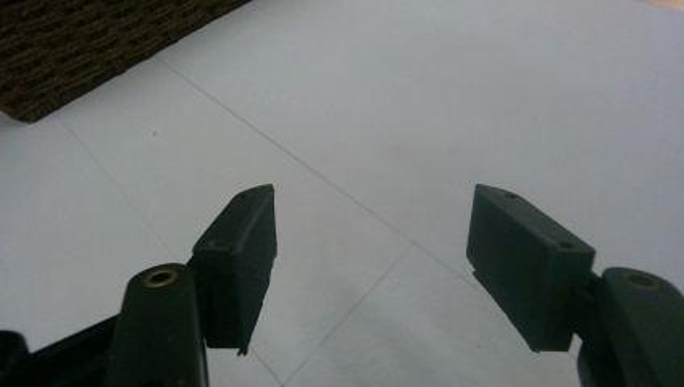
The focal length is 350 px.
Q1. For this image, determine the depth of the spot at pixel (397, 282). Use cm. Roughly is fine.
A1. Around 17 cm

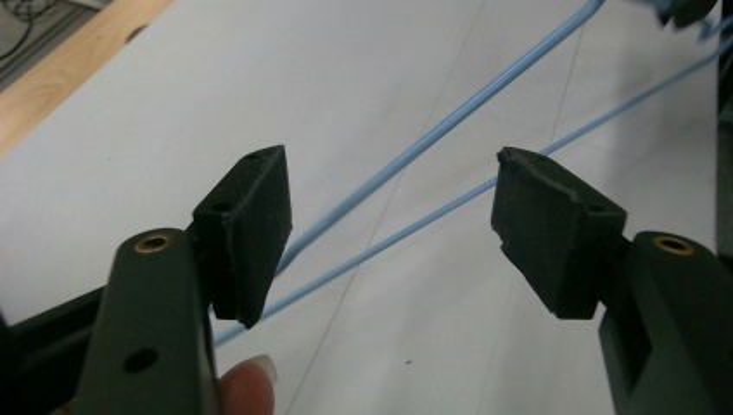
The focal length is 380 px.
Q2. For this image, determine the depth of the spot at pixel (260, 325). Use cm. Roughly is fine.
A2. Around 22 cm

